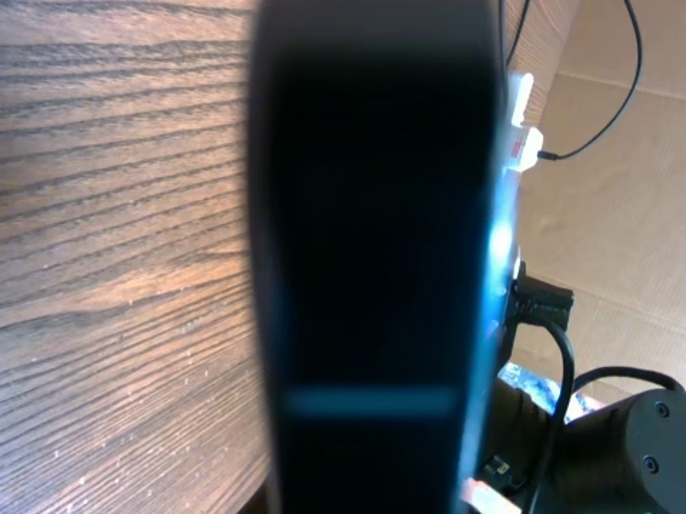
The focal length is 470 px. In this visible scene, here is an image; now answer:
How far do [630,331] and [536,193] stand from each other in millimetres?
333

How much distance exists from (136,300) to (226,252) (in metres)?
0.046

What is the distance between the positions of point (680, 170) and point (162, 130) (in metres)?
0.912

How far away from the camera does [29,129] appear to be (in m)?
0.124

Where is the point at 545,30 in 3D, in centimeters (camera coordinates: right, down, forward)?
(28.0, -31.4, 62.6)

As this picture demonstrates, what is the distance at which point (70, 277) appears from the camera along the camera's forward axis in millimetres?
149

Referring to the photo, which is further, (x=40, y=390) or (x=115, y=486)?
(x=115, y=486)

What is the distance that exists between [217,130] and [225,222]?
4.1 centimetres

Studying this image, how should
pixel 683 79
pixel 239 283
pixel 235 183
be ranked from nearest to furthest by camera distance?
pixel 235 183, pixel 239 283, pixel 683 79

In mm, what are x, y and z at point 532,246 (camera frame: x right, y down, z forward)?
(394, -22, 945)

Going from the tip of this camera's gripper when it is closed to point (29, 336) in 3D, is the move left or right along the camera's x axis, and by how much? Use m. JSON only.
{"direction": "left", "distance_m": 0.099}

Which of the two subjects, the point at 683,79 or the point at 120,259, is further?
the point at 683,79

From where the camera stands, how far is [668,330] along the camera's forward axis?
0.855 metres

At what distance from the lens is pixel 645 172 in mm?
812

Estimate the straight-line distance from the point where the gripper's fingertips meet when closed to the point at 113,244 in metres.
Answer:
0.110

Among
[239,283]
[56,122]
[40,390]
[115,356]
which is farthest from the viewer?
[239,283]

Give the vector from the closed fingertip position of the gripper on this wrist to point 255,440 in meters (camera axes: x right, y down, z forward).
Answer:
(-0.060, 0.084, 0.204)

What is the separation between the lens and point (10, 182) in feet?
0.410

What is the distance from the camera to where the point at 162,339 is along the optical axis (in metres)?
0.195

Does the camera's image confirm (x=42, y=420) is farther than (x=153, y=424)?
No

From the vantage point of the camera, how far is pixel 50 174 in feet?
0.437

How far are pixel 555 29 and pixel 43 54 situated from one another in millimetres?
747

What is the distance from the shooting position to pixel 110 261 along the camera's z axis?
0.526 ft

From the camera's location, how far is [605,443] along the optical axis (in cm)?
20.8

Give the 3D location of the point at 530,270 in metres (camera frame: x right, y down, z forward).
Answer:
(0.398, 0.029, 0.963)

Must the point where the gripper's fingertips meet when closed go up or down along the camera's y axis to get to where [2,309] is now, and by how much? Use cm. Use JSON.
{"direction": "up", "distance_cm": 1.9}
